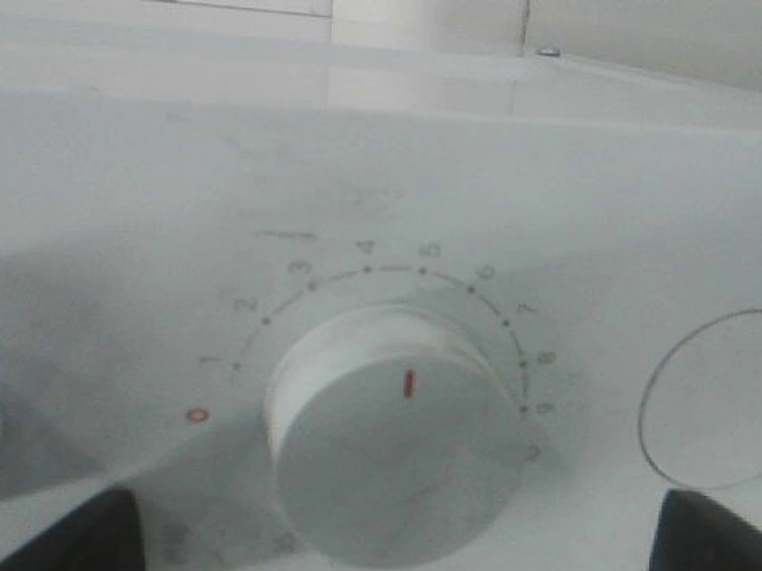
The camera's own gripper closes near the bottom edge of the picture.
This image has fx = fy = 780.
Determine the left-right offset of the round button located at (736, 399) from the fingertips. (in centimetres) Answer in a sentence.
For the fingers to line up with the round button located at (736, 399), the hand should shift 6.0 cm right.

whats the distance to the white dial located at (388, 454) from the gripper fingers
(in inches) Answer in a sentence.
The distance from the fingertips to the white dial located at (388, 454) is 0.8 in.

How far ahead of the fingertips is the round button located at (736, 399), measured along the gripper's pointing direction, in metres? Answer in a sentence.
The gripper's remaining advance to be level with the round button located at (736, 399) is 0.022 m.

